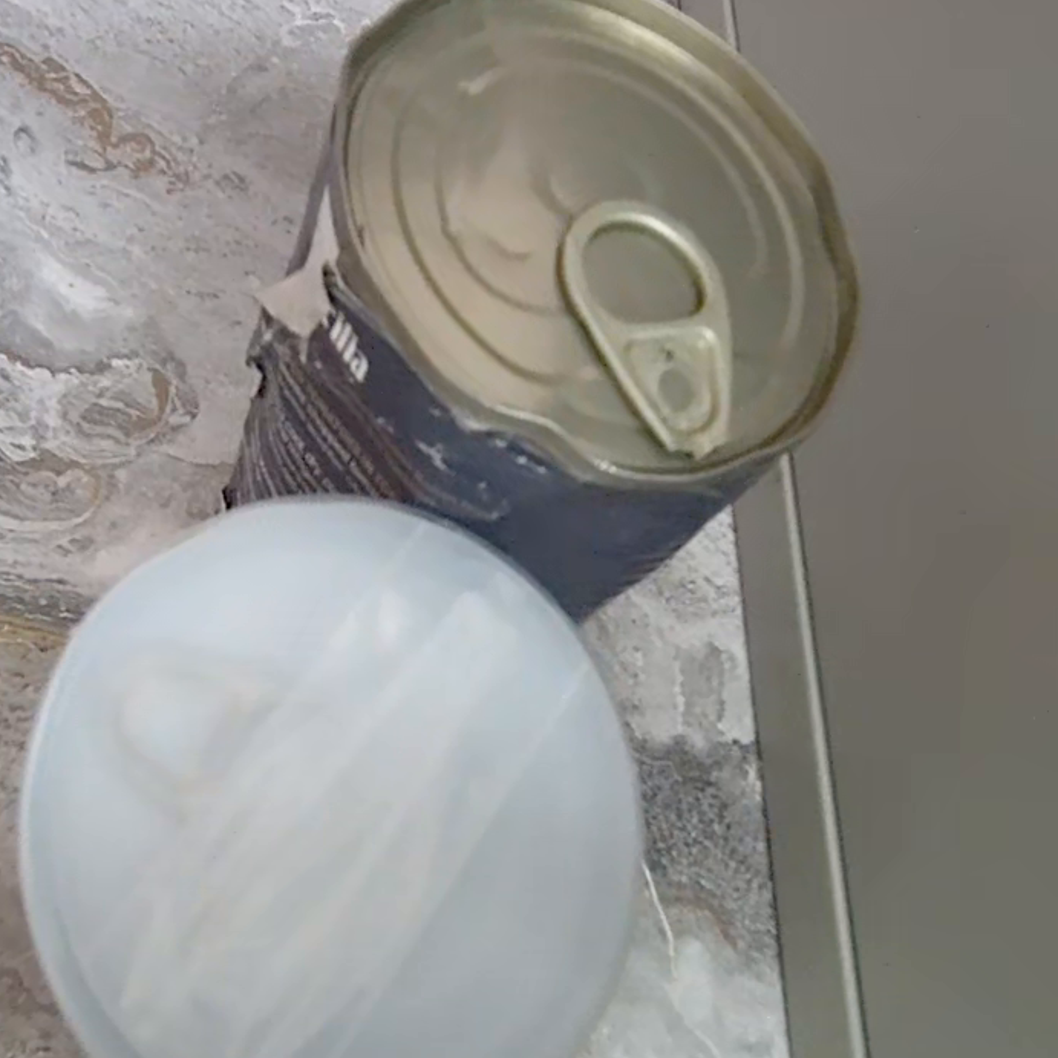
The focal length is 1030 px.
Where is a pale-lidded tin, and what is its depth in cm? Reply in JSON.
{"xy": [548, 348], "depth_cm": 12.5}
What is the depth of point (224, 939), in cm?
11.1
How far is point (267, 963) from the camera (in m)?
0.11
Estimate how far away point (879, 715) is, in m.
0.21
